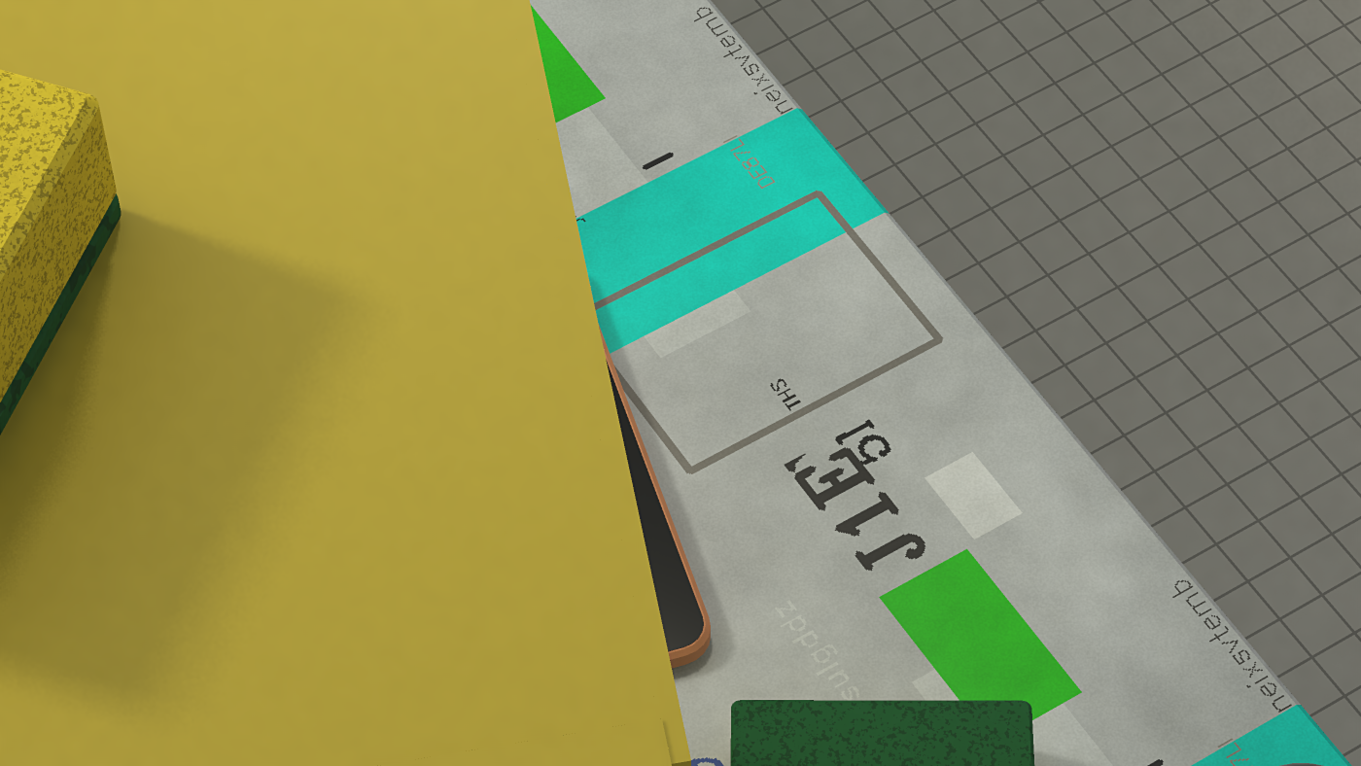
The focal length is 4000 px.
farther from camera (the spot at (1131, 557) vs the spot at (1024, 83)): spot at (1024, 83)
depth margin the spot at (1158, 82) over the spot at (819, 257) (centimeters): 113
the spot at (872, 573) depth value (centimeters): 121
deeper object, the spot at (994, 24) vs the spot at (1180, 743): spot at (994, 24)
the spot at (1131, 557)–the spot at (819, 257) distance (centimeters): 15
measured distance the spot at (1180, 743) to the spot at (1024, 83) (centimeters): 127
